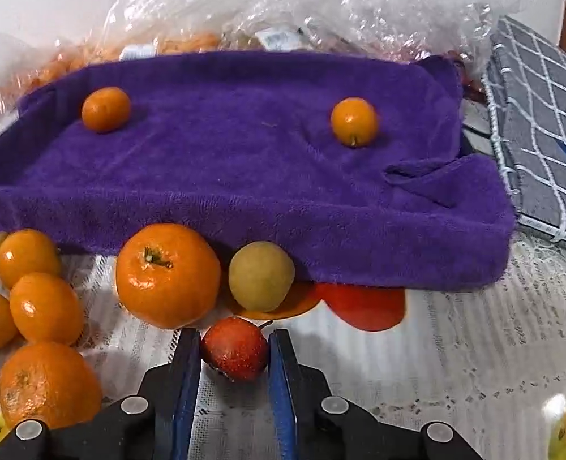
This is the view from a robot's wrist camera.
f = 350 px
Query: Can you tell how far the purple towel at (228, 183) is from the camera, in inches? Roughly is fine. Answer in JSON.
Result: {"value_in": 8}
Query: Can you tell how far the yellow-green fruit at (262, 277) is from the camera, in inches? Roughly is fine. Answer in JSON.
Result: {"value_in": 5}
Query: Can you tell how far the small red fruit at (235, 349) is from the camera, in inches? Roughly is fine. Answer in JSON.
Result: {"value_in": 4}
